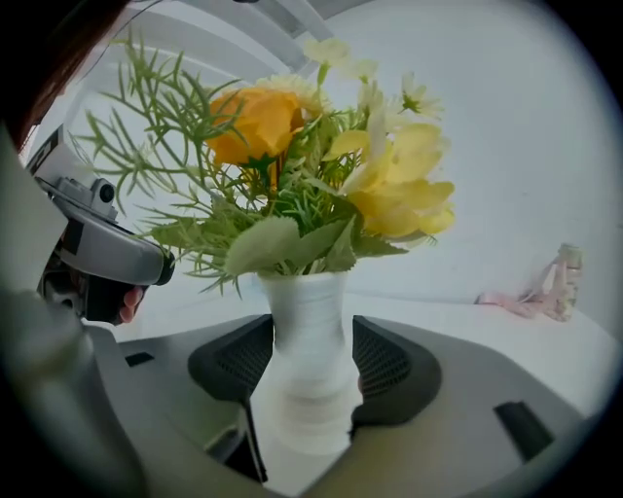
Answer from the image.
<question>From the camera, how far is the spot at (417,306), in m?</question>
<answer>roughly 0.355 meters</answer>
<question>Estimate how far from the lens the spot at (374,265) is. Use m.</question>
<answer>roughly 0.460 meters</answer>
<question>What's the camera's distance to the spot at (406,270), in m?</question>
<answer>roughly 0.402 meters</answer>
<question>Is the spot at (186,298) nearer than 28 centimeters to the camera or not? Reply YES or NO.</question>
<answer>NO</answer>
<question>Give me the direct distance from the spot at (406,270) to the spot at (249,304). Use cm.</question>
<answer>roughly 51.4 centimeters</answer>
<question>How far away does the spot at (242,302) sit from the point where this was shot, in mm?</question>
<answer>roughly 476 millimeters</answer>
